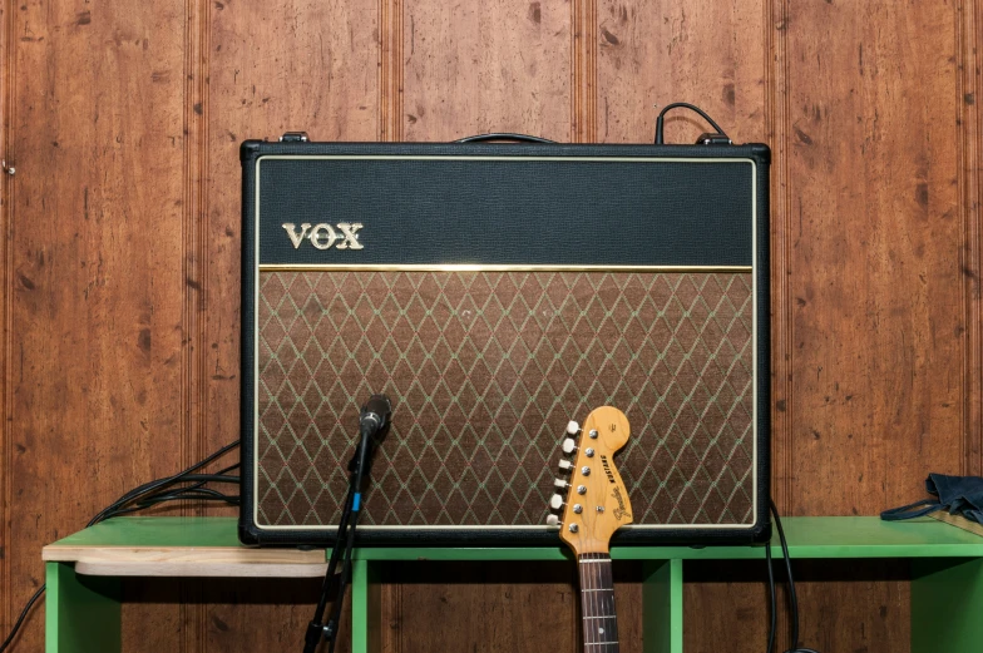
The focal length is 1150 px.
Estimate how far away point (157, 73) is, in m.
1.81
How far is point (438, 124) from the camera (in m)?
1.82
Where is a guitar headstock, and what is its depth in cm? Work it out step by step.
Position in the image: (592, 483)
Edge pixels: (583, 553), (602, 406)
Size in pixels = √((602 − 583)² + (553 − 406)²) = 148 px
Real size ≈ 19.0 cm
Distance from the camera = focal length × real size ÷ size in pixels = 1150 × 19.0 ÷ 148 = 147.6 cm
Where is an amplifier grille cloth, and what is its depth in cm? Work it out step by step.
Position in the image: (504, 391)
Edge pixels: (260, 395), (752, 387)
Size in pixels = √((752 − 260)² + (395 − 387)²) = 492 px
Real size ≈ 63.9 cm
Distance from the camera = focal length × real size ÷ size in pixels = 1150 × 63.9 ÷ 492 = 149.4 cm
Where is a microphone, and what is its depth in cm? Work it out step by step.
Position in the image: (366, 436)
Edge pixels: (351, 510), (380, 395)
Size in pixels = √((380 − 351)² + (510 − 395)²) = 119 px
Real size ≈ 14.5 cm
Distance from the camera = focal length × real size ÷ size in pixels = 1150 × 14.5 ÷ 119 = 140.1 cm
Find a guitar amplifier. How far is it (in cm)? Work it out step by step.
Position in the image: (503, 335)
Edge pixels: (243, 339), (766, 331)
Size in pixels = √((766 − 243)² + (339 − 331)²) = 523 px
Real size ≈ 67.8 cm
Distance from the camera = focal length × real size ÷ size in pixels = 1150 × 67.8 ÷ 523 = 149.1 cm
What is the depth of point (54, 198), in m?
1.80
